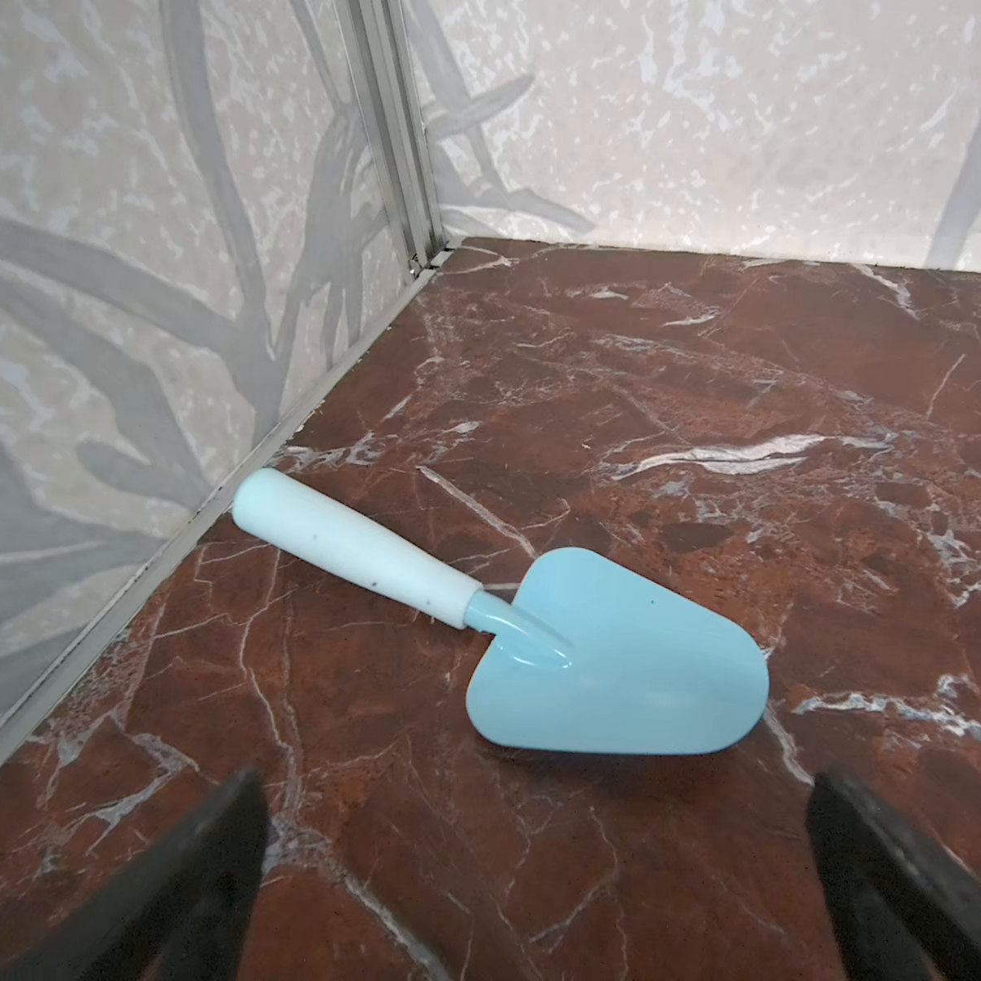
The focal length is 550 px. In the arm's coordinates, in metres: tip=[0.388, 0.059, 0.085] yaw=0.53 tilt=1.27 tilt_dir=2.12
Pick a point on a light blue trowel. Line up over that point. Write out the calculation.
Light blue trowel: pixel (615, 669)
Spot straight below the gripper: (555, 915)
Error right in the picture: about 0.023 m
Error up in the picture: about 0.059 m
Picture right, in the arm's axes = (cos(yaw), sin(yaw)) = (cos(0.53), sin(0.53)) = (0.863, 0.506)
Picture up, in the arm's axes = (-sin(yaw), cos(yaw)) = (-0.506, 0.863)
Move = error right * picture right + error up * picture up = 0.023 * (0.863, 0.506) + 0.059 * (-0.506, 0.863) = (-0.010, 0.063) m
Goal = tip + move = (0.388, 0.059) + (-0.010, 0.063) = (0.378, 0.122) m
Distance to move = sqrt((-0.010)^2 + 0.063^2) = 0.064 m
Lined up before the move (within 0.02 m)? 0.064 >= 0.02, so no
